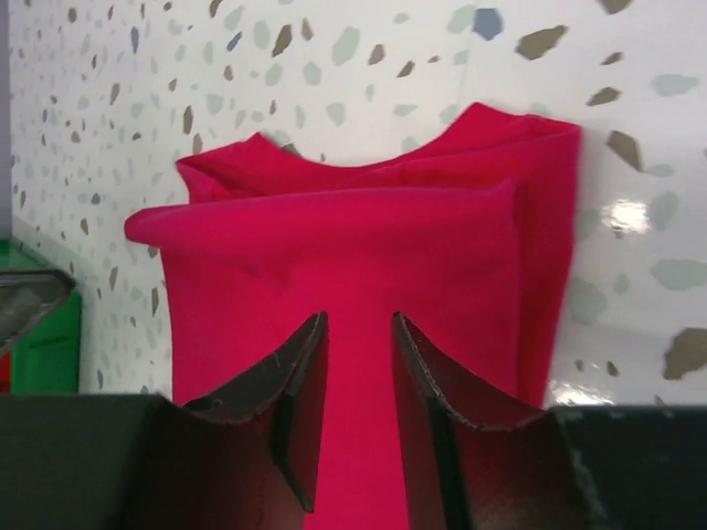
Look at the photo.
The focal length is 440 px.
Q: Camera distance of point (661, 108)?
A: approximately 0.156 m
Q: Camera distance of point (623, 189)?
A: approximately 0.165 m
Q: Camera distance of point (599, 282)?
A: approximately 0.172 m
Q: Camera distance of point (678, 228)?
A: approximately 0.156 m
Q: Camera distance of point (74, 202)?
A: approximately 0.444 m
Q: Camera distance of point (436, 512)?
A: approximately 0.069 m
Q: what's the real distance point (371, 149) to point (623, 189)
A: approximately 0.119 m
